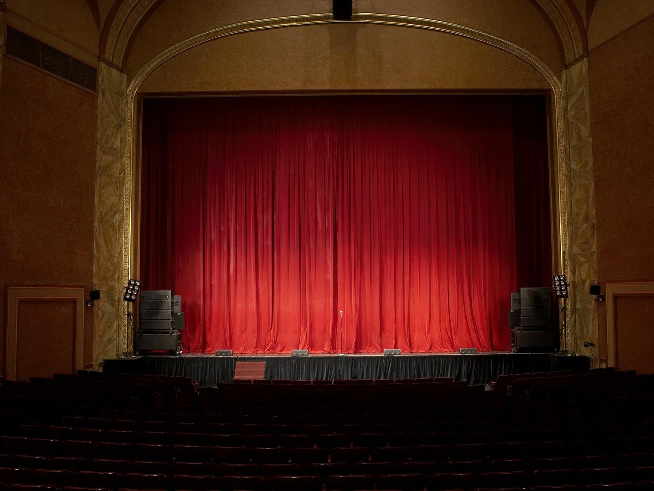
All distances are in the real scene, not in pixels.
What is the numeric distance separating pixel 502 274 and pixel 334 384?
7.27 meters

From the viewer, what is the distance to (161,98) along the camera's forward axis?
1536 cm

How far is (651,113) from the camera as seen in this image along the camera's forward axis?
35.8 feet

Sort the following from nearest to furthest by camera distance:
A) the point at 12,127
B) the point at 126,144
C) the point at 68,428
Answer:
1. the point at 68,428
2. the point at 12,127
3. the point at 126,144

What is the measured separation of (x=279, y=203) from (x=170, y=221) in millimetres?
2856

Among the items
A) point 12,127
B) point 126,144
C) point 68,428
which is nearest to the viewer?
point 68,428

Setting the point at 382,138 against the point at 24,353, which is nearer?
the point at 24,353

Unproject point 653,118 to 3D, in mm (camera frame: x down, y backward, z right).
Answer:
(-2420, -10869, 6212)

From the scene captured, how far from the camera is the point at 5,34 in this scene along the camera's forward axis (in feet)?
36.7

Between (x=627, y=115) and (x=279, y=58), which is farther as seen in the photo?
(x=279, y=58)

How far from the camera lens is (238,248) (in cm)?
1546

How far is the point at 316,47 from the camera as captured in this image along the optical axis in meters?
14.0

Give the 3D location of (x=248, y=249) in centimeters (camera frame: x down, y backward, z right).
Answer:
(10, -1545, -205)

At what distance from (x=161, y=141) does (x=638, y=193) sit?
11462 mm

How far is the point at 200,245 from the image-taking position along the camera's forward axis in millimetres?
15395

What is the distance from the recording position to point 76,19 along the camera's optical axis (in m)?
12.8

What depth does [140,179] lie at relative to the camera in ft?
48.2

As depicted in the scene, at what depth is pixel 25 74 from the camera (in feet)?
37.9

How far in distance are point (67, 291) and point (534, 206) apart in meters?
11.2

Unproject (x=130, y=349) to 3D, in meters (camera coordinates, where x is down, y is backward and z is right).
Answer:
(2.42, -13.88, -4.55)

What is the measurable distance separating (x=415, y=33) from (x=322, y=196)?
4633 mm

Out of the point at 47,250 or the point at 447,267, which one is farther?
the point at 447,267

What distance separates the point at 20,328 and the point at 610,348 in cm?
1159
